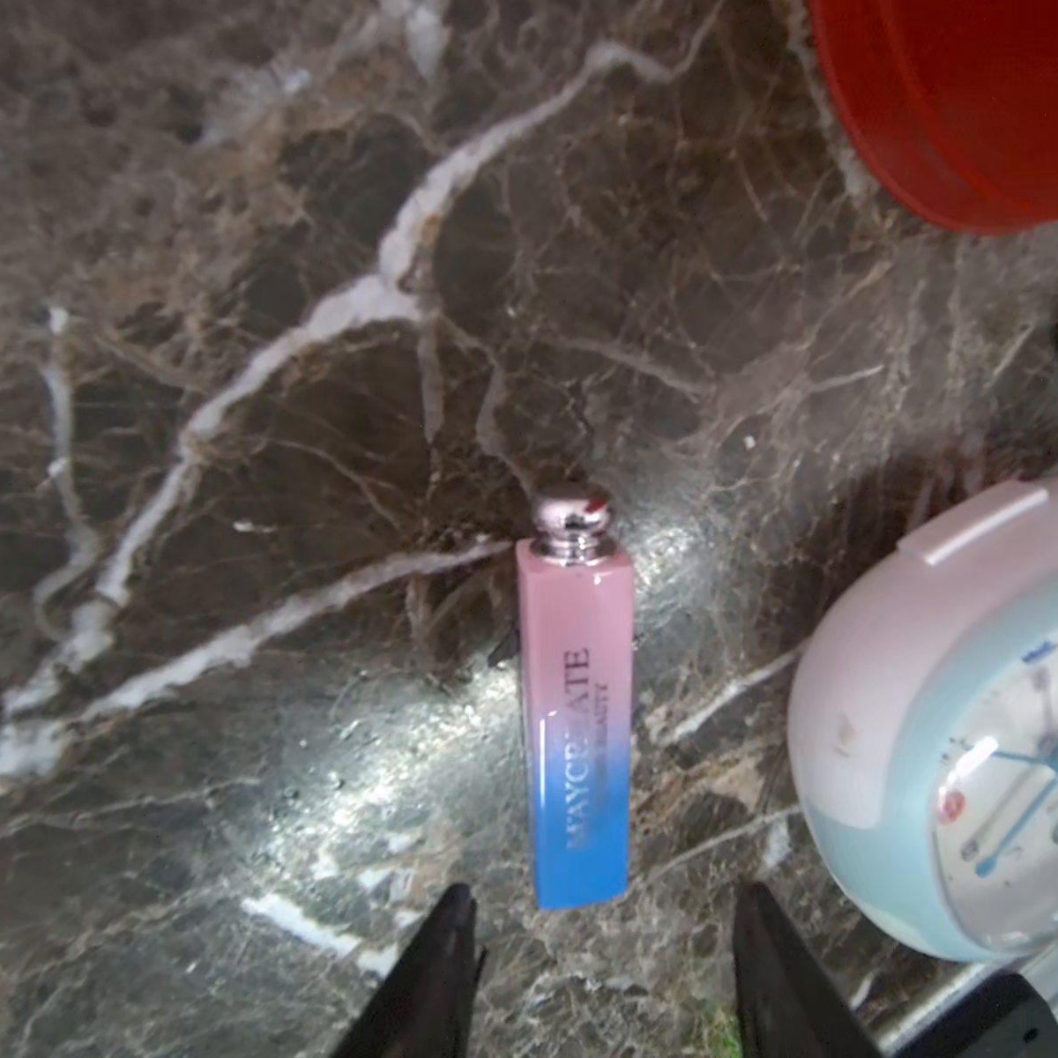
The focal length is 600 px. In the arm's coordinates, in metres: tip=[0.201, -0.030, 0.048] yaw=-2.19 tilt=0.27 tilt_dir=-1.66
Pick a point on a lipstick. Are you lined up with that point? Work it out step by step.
Lipstick: at (574, 724)
Going straight down, the gripper lands at: (582, 776)
Offset right in the picture ≈ -0.002 m
Offset up in the picture ≈ 0.011 m
Picture right, in the arm's axes = (cos(yaw), sin(yaw)) = (cos(-2.19), sin(-2.19)) = (-0.580, -0.814)
Picture up, in the arm's axes = (-sin(yaw), cos(yaw)) = (0.814, -0.580)
Move = offset right × picture right + offset up × picture up = -0.002 × (-0.580, -0.814) + 0.011 × (0.814, -0.580) = (0.010, -0.005) m
Goal = tip + move = (0.201, -0.030) + (0.010, -0.005) = (0.211, -0.035) m
Distance to move = √(0.010² + (-0.005)²) = 0.011 m
Lined up (within 0.02 m)? 0.011 < 0.02, so yes
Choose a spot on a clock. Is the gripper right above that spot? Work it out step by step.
Clock: at (1027, 714)
Going straight down, the gripper lands at: (582, 776)
Offset right in the picture ≈ 0.095 m
Offset up in the picture ≈ 0.004 m
Picture right, in the arm's axes = (cos(yaw), sin(yaw)) = (cos(-2.19), sin(-2.19)) = (-0.580, -0.814)
Picture up, in the arm's axes = (-sin(yaw), cos(yaw)) = (0.814, -0.580)
Move = offset right × picture right + offset up × picture up = 0.095 × (-0.580, -0.814) + 0.004 × (0.814, -0.580) = (-0.052, -0.080) m
Goal = tip + move = (0.201, -0.030) + (-0.052, -0.080) = (0.149, -0.110) m
Distance to move = √((-0.052)² + (-0.080)²) = 0.095 m
Lined up (within 0.02 m)? 0.095 ≥ 0.02, so no
